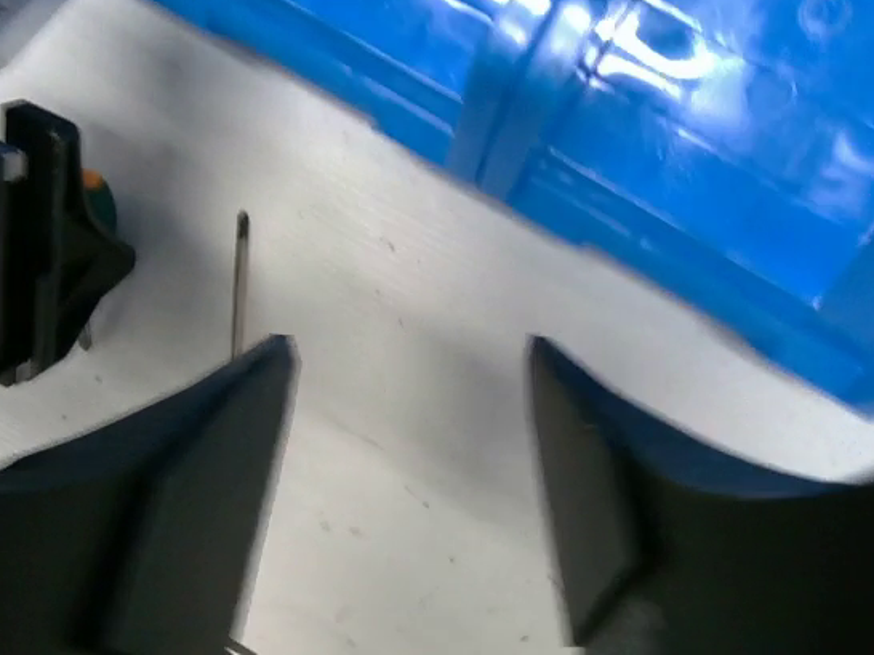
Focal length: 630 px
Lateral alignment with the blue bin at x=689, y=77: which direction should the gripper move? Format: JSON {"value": "right"}
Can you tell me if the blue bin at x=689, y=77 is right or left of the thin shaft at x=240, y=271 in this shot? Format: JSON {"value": "right"}
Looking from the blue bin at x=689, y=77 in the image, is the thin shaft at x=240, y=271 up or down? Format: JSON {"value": "down"}
